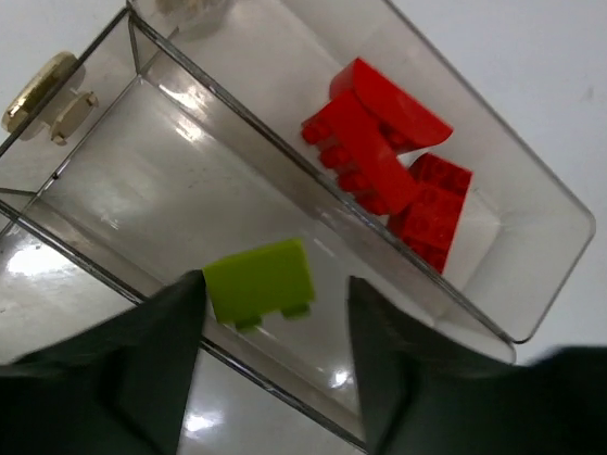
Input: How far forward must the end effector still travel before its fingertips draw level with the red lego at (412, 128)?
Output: 9.4 cm ahead.
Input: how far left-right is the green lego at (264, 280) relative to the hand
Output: Roughly 0.3 cm left.
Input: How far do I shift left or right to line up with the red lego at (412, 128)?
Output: 6.5 cm right or so.
